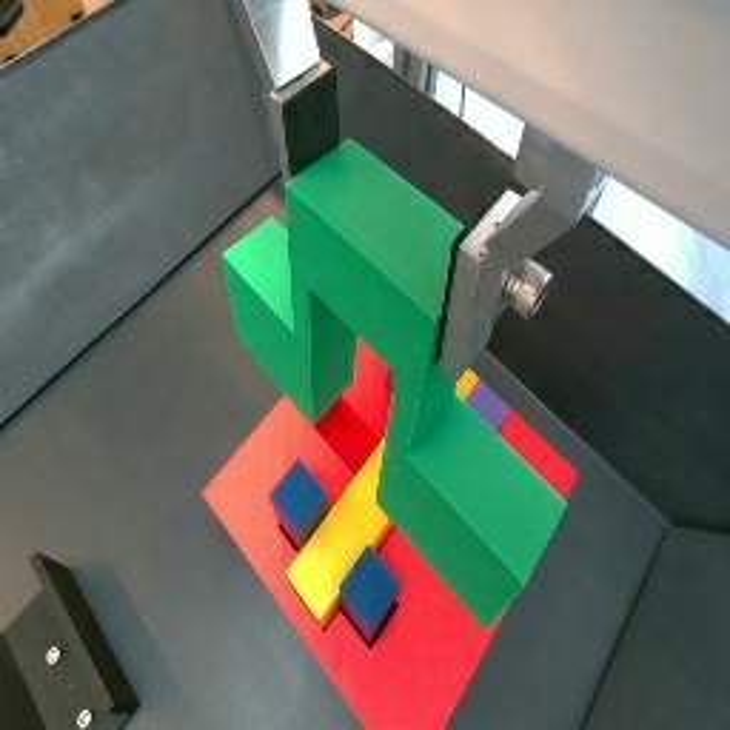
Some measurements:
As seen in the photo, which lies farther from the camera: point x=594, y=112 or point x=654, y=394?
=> point x=654, y=394
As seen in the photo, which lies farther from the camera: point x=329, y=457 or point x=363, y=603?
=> point x=329, y=457
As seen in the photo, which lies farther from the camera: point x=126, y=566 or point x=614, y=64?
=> point x=126, y=566
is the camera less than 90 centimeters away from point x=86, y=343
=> yes
